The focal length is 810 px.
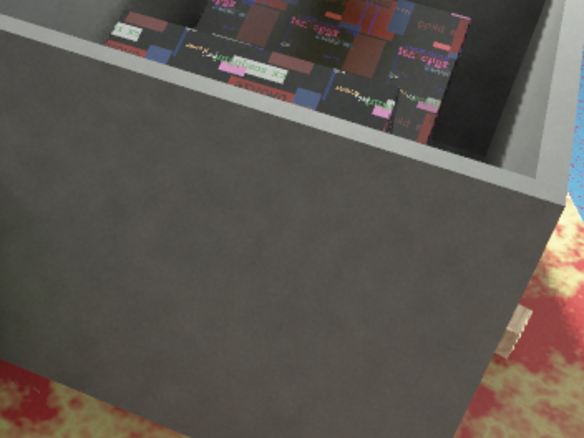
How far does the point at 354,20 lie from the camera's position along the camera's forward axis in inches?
24.66

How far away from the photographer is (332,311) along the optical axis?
36.9cm

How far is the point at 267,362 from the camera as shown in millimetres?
402

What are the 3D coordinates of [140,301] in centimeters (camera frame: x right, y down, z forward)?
(-7.7, 4.2, 40.7)

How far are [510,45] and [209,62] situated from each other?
33.4 cm

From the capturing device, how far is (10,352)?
469 mm

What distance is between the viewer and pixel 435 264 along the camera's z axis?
0.337 meters

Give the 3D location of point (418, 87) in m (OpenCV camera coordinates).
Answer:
(0.092, -0.096, 0.603)

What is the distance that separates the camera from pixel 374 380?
385 mm

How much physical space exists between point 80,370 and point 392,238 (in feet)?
0.710

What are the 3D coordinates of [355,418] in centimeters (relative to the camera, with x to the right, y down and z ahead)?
(3.1, 9.9, 40.4)

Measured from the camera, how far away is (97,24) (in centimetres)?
53.4

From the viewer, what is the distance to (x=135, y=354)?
43.2 cm

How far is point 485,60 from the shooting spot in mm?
690
